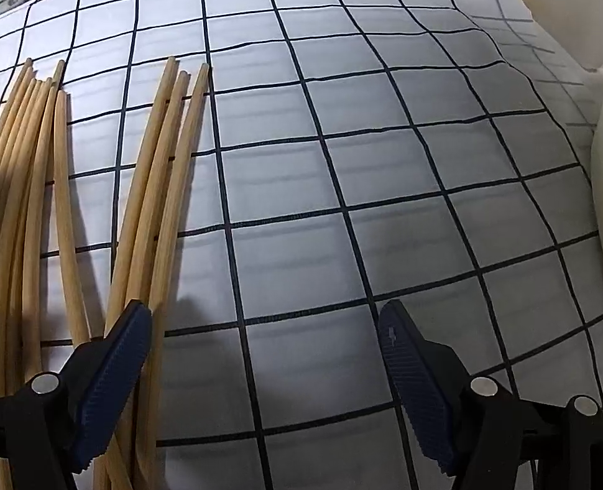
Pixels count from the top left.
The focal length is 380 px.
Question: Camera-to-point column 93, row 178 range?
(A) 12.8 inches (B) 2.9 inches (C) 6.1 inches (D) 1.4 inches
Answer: (C)

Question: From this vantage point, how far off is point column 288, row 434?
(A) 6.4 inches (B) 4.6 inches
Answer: (B)

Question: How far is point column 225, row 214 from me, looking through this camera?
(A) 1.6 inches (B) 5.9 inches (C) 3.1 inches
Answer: (B)

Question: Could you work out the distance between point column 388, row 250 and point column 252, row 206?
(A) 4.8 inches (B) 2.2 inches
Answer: (B)

